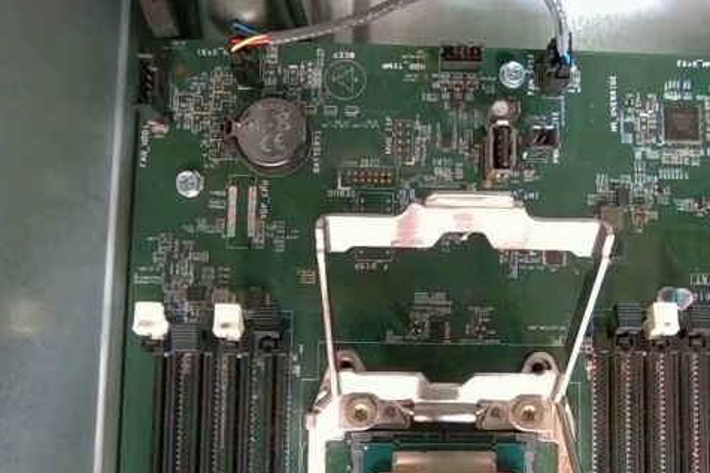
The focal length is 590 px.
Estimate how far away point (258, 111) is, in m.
0.168
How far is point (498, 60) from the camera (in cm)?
17.8
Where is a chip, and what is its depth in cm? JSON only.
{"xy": [680, 115], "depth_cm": 17.9}
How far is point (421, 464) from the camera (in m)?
0.160
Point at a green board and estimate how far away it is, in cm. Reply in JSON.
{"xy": [658, 138], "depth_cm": 17.8}
